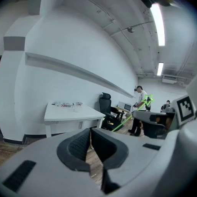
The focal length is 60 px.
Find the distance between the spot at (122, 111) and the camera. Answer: The spot at (122, 111) sits about 234.5 centimetres away.
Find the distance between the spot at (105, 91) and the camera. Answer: The spot at (105, 91) sits about 183.3 centimetres away.
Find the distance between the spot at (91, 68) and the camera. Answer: The spot at (91, 68) sits about 114.4 centimetres away.
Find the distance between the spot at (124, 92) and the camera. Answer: The spot at (124, 92) sits about 288.9 centimetres away.
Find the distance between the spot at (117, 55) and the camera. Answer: The spot at (117, 55) sits about 182.2 centimetres away.
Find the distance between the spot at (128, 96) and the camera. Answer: The spot at (128, 96) sits about 351.5 centimetres away.
